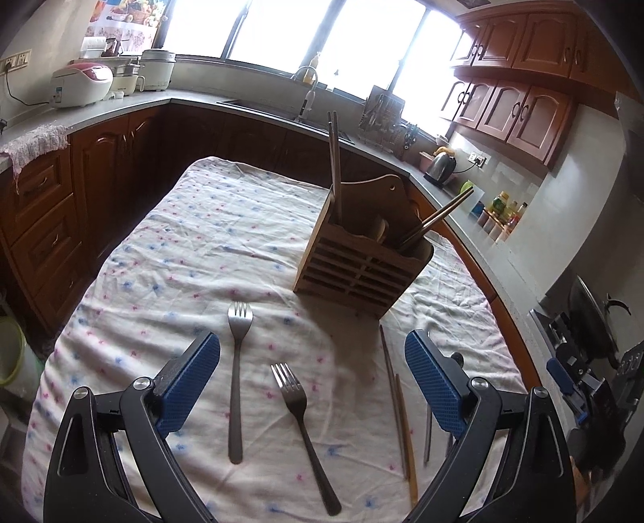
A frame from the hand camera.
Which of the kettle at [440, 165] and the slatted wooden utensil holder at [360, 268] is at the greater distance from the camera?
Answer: That's the kettle.
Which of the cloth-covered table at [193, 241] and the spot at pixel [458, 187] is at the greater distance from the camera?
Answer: That's the spot at pixel [458, 187].
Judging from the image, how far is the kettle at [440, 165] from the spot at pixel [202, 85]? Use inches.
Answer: Straight line: 69.3 in.
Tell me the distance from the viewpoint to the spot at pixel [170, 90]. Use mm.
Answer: I'd say 1186 mm.
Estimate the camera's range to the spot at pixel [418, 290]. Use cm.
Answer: That's 46.1 cm.
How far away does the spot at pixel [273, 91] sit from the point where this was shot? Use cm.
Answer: Somewhere near 143.7 cm.
